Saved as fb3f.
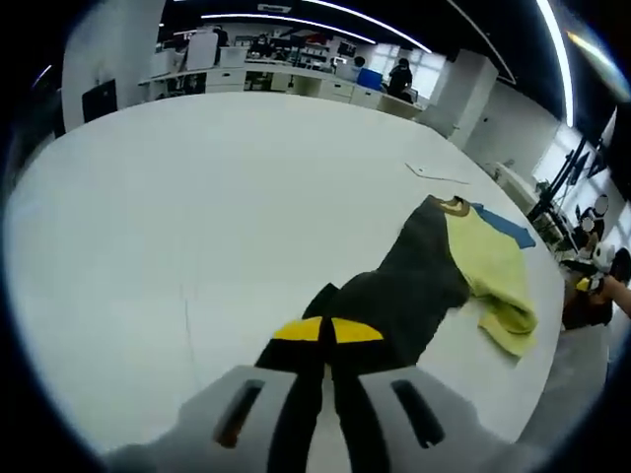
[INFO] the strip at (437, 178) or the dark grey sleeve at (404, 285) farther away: the strip
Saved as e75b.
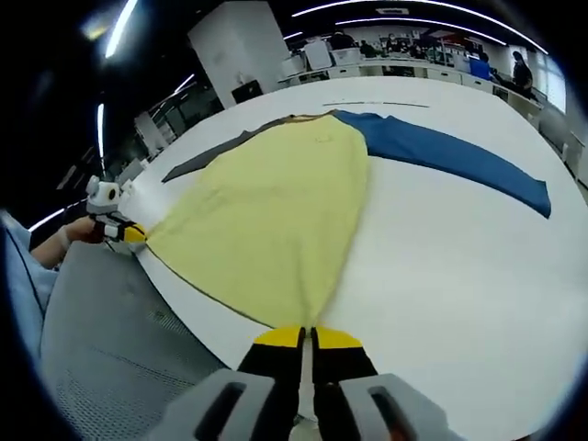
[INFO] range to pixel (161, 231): 292 millimeters
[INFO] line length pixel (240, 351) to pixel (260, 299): 48 millimeters
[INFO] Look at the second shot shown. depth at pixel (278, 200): 225 millimeters
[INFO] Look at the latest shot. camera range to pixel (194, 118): 3762 millimeters
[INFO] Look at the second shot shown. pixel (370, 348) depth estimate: 108 millimeters
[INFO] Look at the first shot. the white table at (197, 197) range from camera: 242 millimeters
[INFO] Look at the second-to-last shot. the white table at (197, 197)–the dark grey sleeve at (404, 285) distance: 282 millimeters
